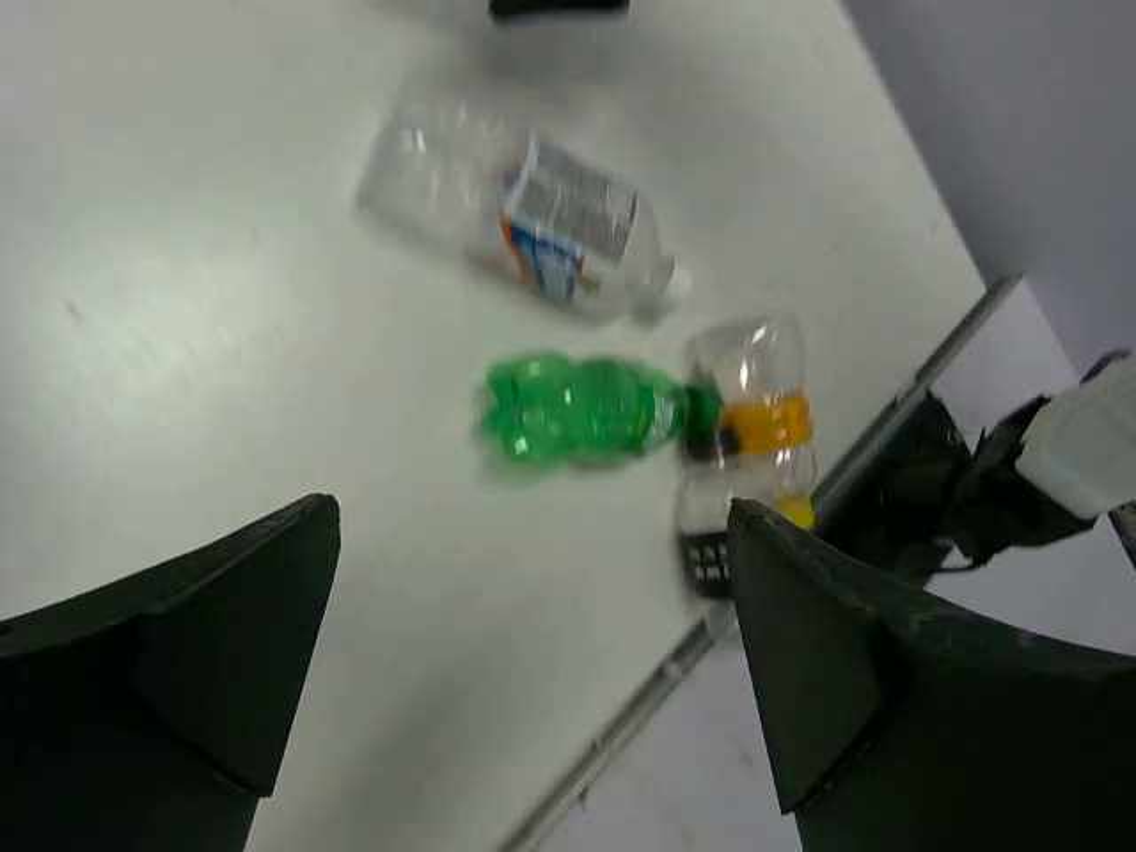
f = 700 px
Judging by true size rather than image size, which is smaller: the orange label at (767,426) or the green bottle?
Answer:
The orange label
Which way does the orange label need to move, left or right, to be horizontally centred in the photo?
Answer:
Left
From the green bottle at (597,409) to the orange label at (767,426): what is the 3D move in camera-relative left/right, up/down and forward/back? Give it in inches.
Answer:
4.4 inches right, then 0.3 inches down, then 2.7 inches forward
